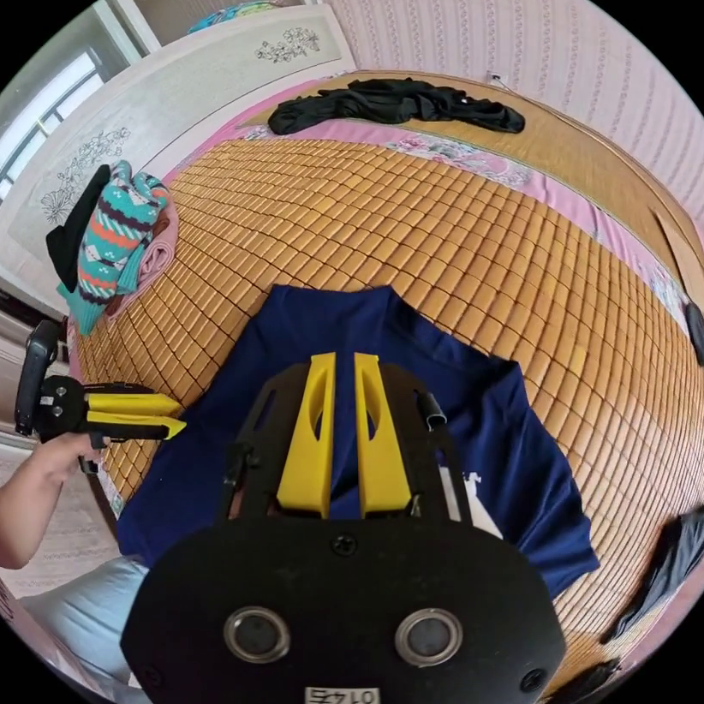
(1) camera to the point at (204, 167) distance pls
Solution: Maybe 527 mm.
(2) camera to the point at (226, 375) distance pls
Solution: Maybe 258 mm.
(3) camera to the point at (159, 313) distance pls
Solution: Maybe 342 mm.
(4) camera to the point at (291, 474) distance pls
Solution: Maybe 63 mm.
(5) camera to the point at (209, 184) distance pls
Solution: Maybe 469 mm.
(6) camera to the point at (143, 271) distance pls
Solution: Maybe 352 mm.
